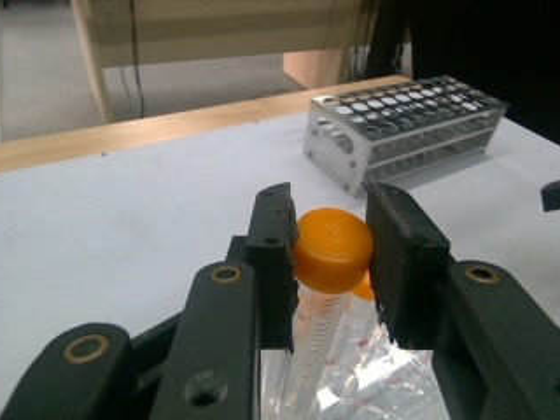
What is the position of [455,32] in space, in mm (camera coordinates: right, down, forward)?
(636, -642, 1347)

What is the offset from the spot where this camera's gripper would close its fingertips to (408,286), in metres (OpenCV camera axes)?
(0.014, 0.008, -0.036)

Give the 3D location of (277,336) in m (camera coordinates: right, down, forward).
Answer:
(0.000, 0.027, 0.081)

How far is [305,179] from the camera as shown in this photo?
17.39 inches

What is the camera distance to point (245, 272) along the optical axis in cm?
7.3

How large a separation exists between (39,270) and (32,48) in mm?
2736

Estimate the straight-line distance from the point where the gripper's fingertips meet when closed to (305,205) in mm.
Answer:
293

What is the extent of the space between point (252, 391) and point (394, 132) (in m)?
0.381

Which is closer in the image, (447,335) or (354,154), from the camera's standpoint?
(447,335)

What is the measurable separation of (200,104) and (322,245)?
2081 millimetres

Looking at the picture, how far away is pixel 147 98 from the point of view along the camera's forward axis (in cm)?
204.1

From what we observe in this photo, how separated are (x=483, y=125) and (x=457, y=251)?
20.3 centimetres

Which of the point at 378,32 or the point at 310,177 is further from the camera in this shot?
the point at 378,32

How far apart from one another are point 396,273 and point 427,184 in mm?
406

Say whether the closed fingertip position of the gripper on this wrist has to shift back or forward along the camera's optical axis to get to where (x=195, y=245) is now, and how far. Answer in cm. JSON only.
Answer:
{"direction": "forward", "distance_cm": 23.6}

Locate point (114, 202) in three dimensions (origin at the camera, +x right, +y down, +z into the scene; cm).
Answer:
(-16.5, -0.8, 38.4)

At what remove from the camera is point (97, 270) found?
0.319 metres

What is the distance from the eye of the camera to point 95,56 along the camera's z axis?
143.2 centimetres

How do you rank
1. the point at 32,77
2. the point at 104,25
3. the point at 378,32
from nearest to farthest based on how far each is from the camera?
the point at 104,25, the point at 378,32, the point at 32,77

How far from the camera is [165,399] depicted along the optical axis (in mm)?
46

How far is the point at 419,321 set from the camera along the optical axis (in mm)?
80

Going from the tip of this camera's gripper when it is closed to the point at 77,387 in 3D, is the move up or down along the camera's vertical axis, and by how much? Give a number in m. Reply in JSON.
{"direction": "down", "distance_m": 0.016}

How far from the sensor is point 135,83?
5.326ft

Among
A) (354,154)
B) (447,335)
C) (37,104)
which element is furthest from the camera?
(37,104)

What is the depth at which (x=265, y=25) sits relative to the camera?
161.5 centimetres
